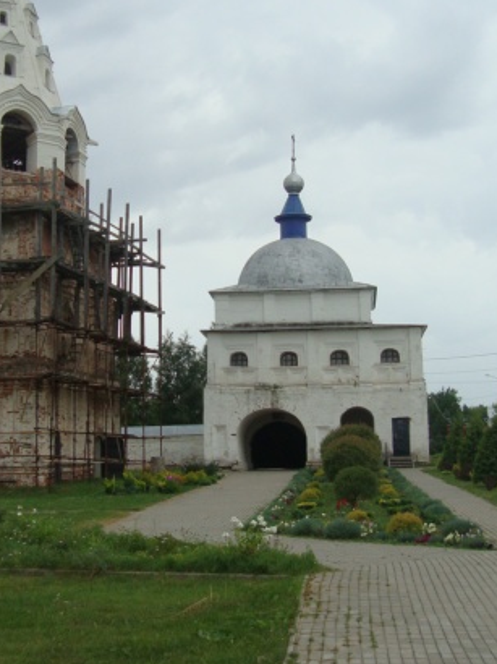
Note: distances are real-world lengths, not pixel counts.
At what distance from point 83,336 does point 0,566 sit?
55.2 ft

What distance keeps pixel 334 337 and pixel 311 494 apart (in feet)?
54.4

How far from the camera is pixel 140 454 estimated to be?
41.2 metres

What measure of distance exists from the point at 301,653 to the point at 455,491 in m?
20.7

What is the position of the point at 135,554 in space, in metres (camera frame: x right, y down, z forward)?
(-1.37, 2.67, 12.85)

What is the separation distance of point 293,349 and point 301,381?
4.24ft

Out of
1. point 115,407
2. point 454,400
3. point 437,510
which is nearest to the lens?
point 437,510

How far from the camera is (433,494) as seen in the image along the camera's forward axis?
26.5m

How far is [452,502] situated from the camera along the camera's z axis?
23907 millimetres

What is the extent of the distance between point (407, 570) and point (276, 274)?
3288cm

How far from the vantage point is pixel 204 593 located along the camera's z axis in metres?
10.4

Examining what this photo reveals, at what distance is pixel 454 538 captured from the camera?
1559cm

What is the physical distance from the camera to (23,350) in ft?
91.7

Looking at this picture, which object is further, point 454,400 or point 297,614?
point 454,400

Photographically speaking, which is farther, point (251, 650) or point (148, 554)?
point (148, 554)

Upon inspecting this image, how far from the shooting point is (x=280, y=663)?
7.82 metres

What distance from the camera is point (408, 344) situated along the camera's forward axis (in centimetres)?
4008

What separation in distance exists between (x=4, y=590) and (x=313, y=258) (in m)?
35.8

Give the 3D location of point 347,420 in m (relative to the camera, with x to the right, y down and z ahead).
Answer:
(3.70, 3.31, 40.53)

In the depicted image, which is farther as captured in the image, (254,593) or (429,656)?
(254,593)

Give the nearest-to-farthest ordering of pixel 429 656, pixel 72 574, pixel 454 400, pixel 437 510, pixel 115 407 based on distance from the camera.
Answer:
1. pixel 429 656
2. pixel 72 574
3. pixel 437 510
4. pixel 115 407
5. pixel 454 400

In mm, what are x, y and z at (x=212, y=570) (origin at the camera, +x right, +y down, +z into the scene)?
(-399, 2631, 11858)

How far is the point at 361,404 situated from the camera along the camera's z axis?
130 feet
